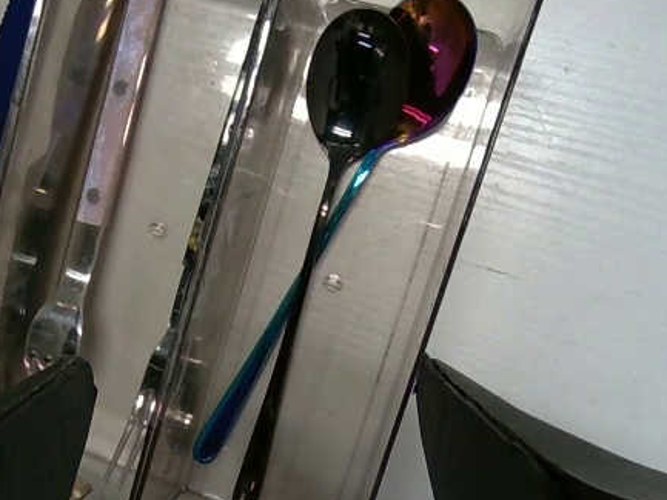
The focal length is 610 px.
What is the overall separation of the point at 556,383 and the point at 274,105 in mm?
158

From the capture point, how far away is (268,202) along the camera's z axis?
255mm

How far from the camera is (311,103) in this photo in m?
0.236

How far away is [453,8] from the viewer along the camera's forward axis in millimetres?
220

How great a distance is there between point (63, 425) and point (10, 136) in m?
0.127

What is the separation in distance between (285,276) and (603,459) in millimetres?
177

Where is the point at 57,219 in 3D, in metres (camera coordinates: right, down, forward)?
(-0.118, -0.013, 0.250)

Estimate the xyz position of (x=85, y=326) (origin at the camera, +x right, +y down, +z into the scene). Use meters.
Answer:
(-0.112, 0.034, 0.262)

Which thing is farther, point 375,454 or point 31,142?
point 375,454

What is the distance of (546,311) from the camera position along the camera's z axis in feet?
0.802

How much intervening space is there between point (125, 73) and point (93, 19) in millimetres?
28

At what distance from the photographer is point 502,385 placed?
24.6cm

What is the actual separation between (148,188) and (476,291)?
145 mm

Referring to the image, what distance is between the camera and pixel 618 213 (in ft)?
0.795

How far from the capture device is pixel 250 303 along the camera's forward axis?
0.255 metres

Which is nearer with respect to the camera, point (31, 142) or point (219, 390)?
point (31, 142)

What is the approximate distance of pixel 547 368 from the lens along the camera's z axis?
244 millimetres

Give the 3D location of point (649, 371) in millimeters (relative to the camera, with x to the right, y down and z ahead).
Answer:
(122, 48, 240)

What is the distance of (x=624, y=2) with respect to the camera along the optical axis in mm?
243

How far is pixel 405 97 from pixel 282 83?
5.0cm

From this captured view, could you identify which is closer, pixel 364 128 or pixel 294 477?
pixel 364 128
